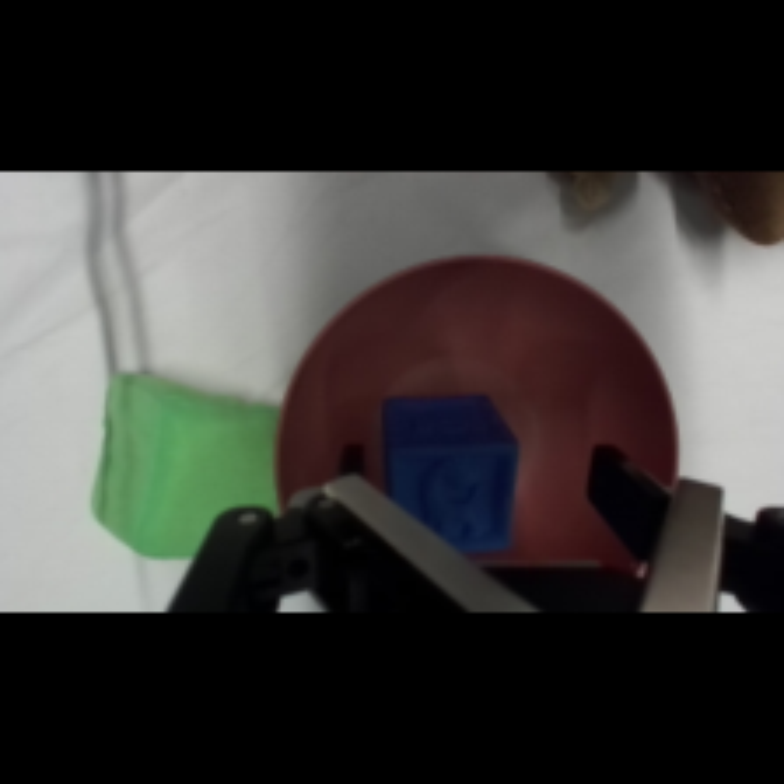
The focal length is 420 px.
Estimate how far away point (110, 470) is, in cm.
21.6
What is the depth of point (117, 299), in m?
0.230
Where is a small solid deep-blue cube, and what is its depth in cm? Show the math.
Location: (449, 460)
Opposite edges: (386, 474), (516, 474)
Apparent span = 516 - 386 = 130 px
True span ≈ 5.1 cm
Depth = focal length × true span / apparent span = 420 × 5.1 / 130 = 16.5 cm
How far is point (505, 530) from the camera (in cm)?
17.2
